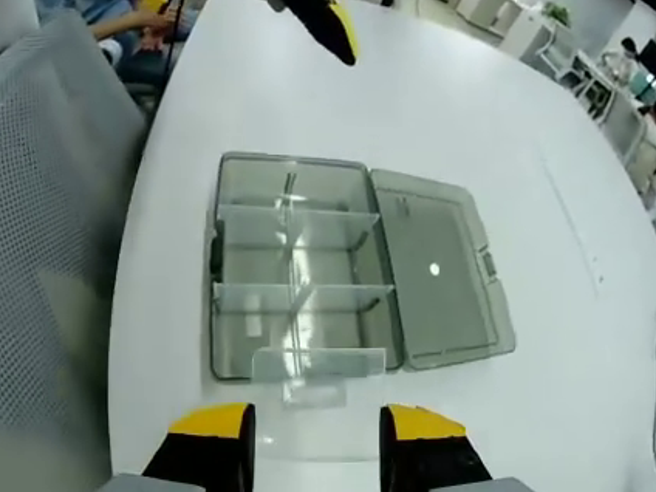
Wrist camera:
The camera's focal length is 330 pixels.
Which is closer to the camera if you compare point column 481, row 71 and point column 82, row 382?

point column 82, row 382

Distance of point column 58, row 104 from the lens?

approximately 171 millimeters

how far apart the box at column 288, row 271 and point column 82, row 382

approximately 177 millimeters

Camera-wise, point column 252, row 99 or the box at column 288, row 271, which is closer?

the box at column 288, row 271

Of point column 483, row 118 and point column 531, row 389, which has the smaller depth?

point column 531, row 389

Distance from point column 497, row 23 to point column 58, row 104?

approximately 5159 millimeters

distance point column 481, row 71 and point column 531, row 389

approximately 625 millimeters

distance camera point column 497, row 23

approximately 3393 millimeters

